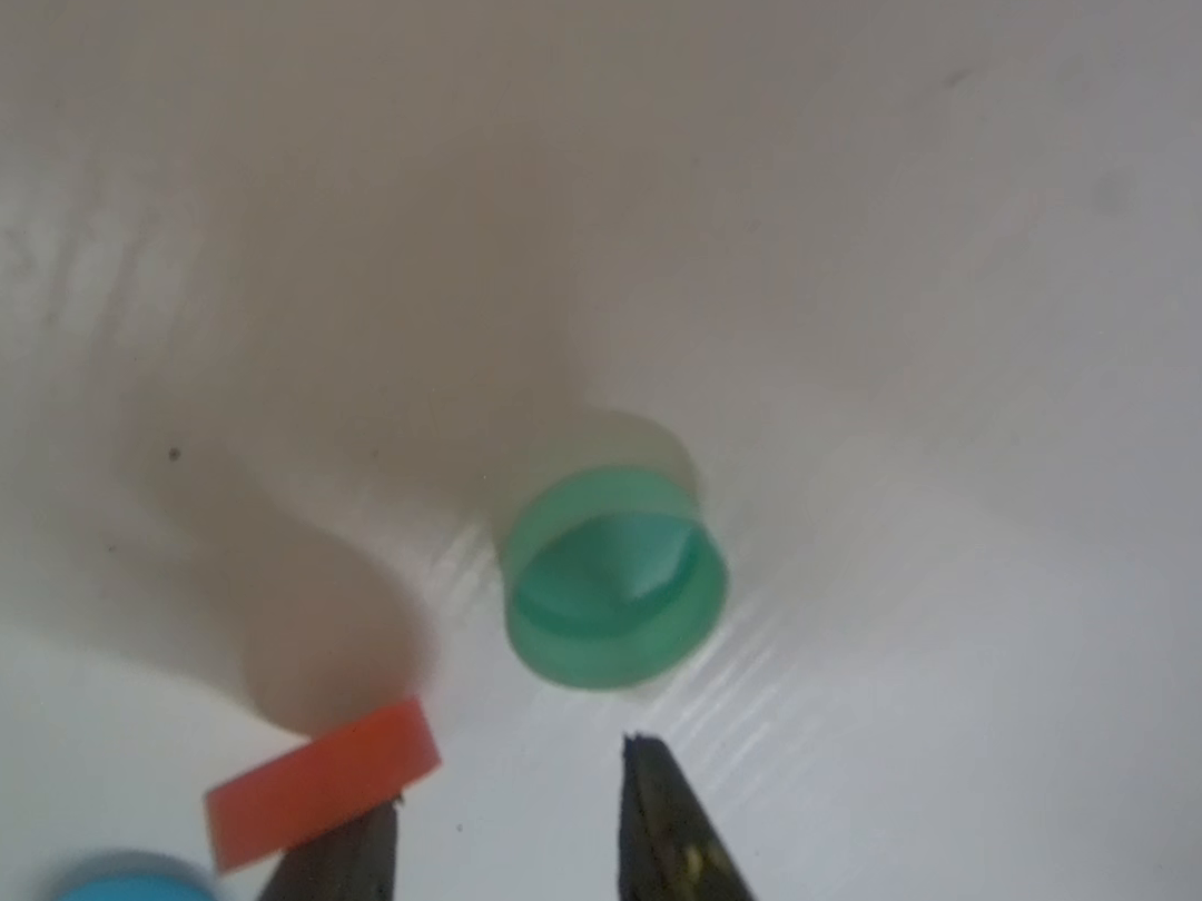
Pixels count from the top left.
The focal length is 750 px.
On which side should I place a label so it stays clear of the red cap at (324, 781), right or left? right
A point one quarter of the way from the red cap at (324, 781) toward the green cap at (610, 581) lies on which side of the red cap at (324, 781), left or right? right
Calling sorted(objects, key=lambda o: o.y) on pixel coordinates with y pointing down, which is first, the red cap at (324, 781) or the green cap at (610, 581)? the green cap
